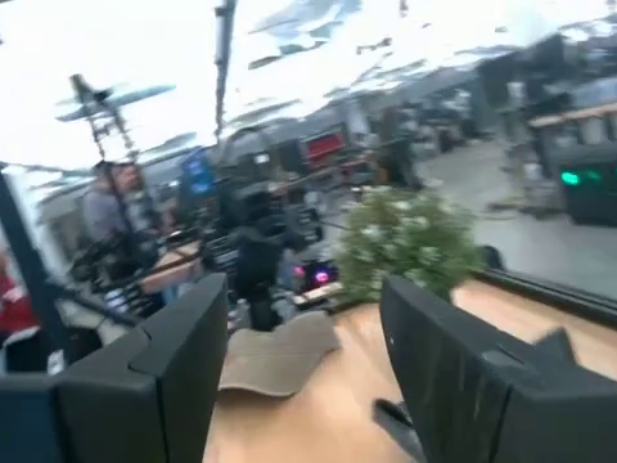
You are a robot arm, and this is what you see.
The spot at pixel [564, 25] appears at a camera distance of 3.640 meters.
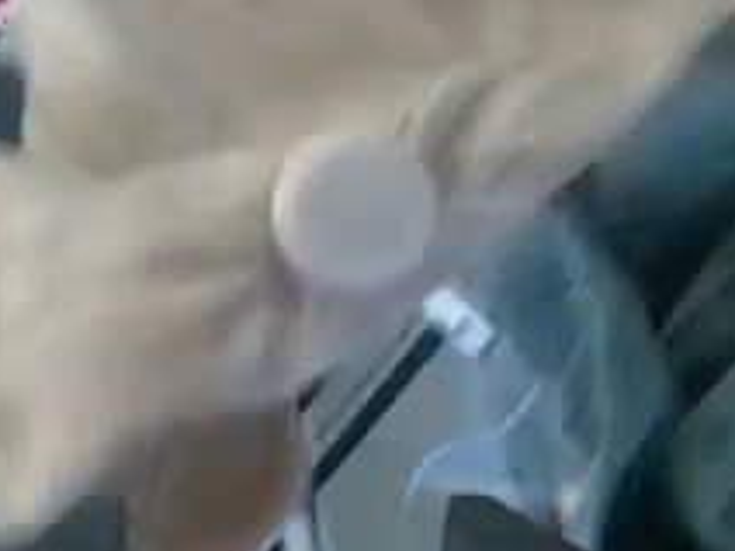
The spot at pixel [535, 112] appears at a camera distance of 0.152 meters.
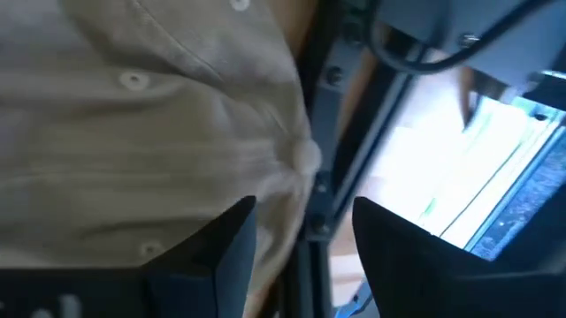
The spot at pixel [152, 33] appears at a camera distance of 0.117 meters.
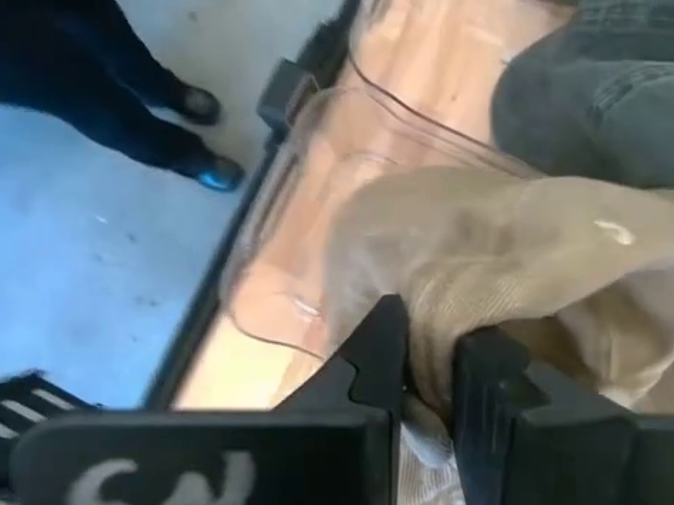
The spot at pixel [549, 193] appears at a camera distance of 0.125 meters.
